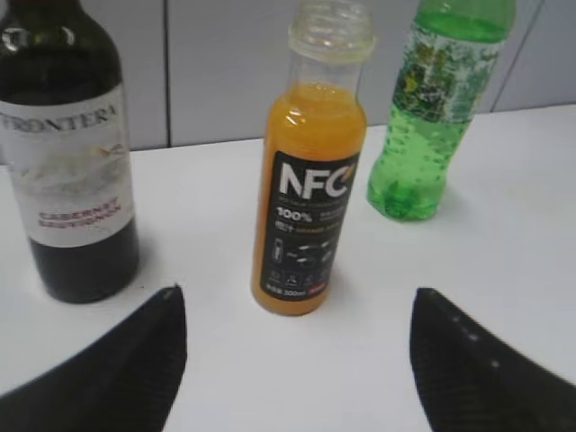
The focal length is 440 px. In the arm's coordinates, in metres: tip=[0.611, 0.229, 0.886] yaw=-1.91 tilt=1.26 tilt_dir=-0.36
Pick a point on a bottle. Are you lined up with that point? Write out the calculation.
Bottle: at (317, 121)
Where the gripper would land if lowered straight down: below the image
Offset right in the image ≈ 0.010 m
Offset up in the image ≈ 0.116 m
Image right, in the arm's axes = (cos(yaw), sin(yaw)) = (cos(-1.91), sin(-1.91)) = (-0.333, -0.943)
Image up, in the arm's axes = (-sin(yaw), cos(yaw)) = (0.943, -0.333)
Move = offset right × image right + offset up × image up = 0.010 × (-0.333, -0.943) + 0.116 × (0.943, -0.333) = (0.106, -0.048) m
Goal = tip + move = (0.611, 0.229) + (0.106, -0.048) = (0.717, 0.181) m
Length of the move = √(0.106² + (-0.048)²) = 0.116 m
Lined up (within 0.02 m)? 0.116 ≥ 0.02, so no
